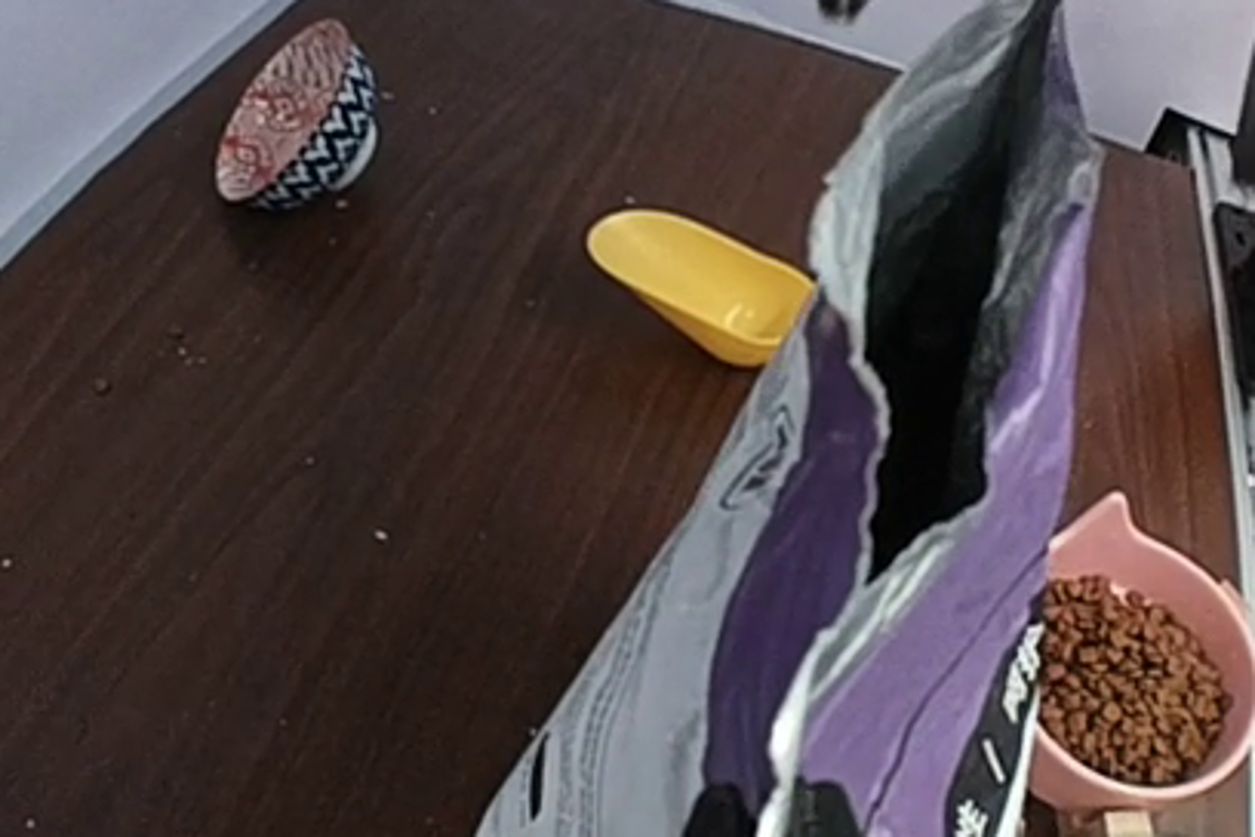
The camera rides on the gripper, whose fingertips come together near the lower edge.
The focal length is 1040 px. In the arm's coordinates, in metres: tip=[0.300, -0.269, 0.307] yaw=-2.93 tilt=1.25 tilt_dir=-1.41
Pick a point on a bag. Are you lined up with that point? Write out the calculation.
Bag: at (770, 795)
Going straight down, the gripper lands at: (771, 833)
Error right in the picture ≈ -0.002 m
Error up in the picture ≈ -0.001 m
Picture right, in the arm's axes = (cos(yaw), sin(yaw)) = (cos(-2.93), sin(-2.93)) = (-0.978, -0.210)
Picture up, in the arm's axes = (-sin(yaw), cos(yaw)) = (0.210, -0.978)
Move = error right · picture right + error up · picture up = -0.002 · (-0.978, -0.210) + (-0.001) · (0.210, -0.978) = (0.002, 0.001) m
Target = tip + move = (0.300, -0.269) + (0.002, 0.001) = (0.302, -0.268) m
Distance to move = √(0.002² + 0.001²) = 0.002 m
Lined up (within 0.02 m)? 0.002 < 0.02, so yes
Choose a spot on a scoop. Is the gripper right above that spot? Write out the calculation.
Scoop: at (736, 296)
Going straight down, the gripper lands at: (771, 833)
Error right in the picture ≈ 0.023 m (measured in the arm's xy plane; from this camera angle, the point appears left of the landing spot)
Error up in the picture ≈ 0.344 m
Picture right, in the arm's axes = (cos(yaw), sin(yaw)) = (cos(-2.93), sin(-2.93)) = (-0.978, -0.210)
Picture up, in the arm's axes = (-sin(yaw), cos(yaw)) = (0.210, -0.978)
Move = error right · picture right + error up · picture up = 0.023 · (-0.978, -0.210) + 0.344 · (0.210, -0.978) = (0.050, -0.341) m
Target = tip + move = (0.300, -0.269) + (0.050, -0.341) = (0.350, -0.610) m
Distance to move = √(0.050² + (-0.341)²) = 0.345 m
Lined up (within 0.02 m)? 0.345 ≥ 0.02, so no
